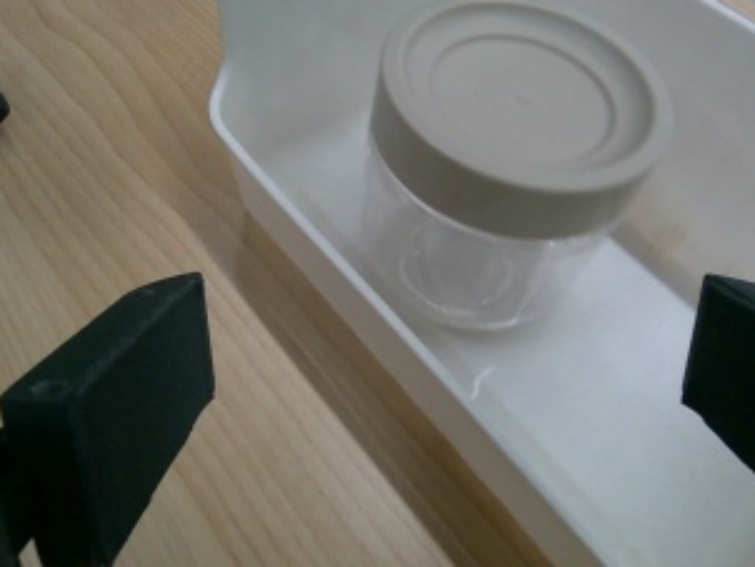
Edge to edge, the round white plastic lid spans 2.8 in.
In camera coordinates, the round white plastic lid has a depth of 5.8 in.
